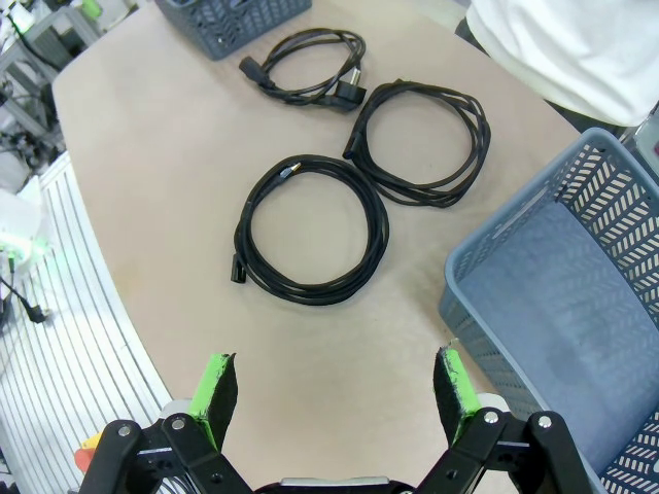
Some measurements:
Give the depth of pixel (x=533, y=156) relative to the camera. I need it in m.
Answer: 0.396 m
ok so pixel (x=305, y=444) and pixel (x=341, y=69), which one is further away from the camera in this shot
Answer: pixel (x=341, y=69)
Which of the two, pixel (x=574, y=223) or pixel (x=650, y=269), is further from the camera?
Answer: pixel (x=574, y=223)
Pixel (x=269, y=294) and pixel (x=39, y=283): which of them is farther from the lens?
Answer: pixel (x=39, y=283)
